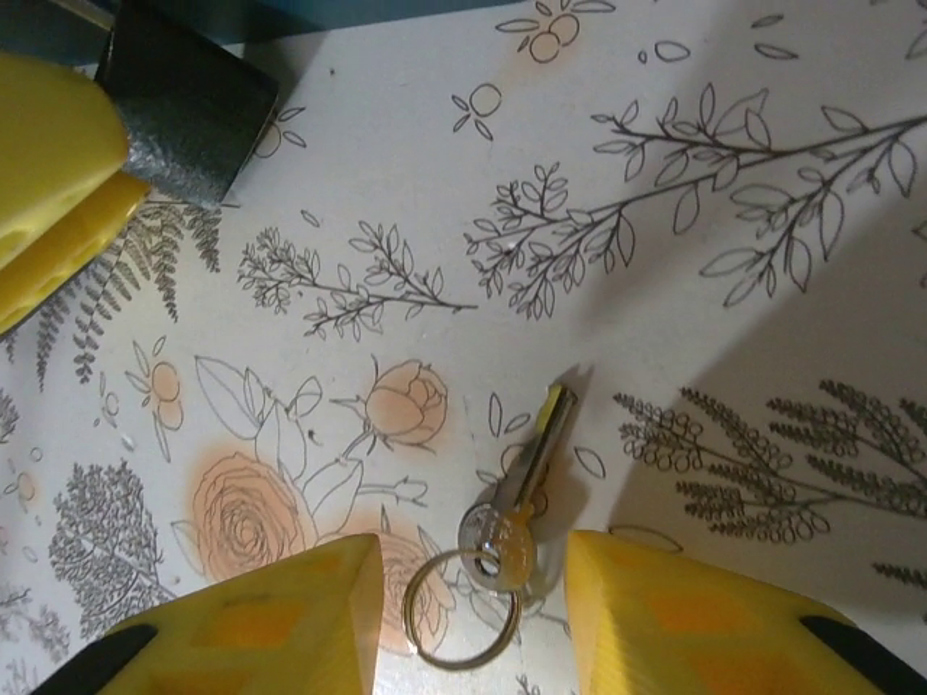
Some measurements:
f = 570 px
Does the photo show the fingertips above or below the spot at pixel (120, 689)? Above.
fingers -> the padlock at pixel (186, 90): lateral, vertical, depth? Left by 5.3 centimetres; up by 7.1 centimetres; forward by 4.5 centimetres.
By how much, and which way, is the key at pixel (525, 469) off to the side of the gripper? Right by 0.9 centimetres.
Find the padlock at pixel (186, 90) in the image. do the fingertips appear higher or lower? Lower.
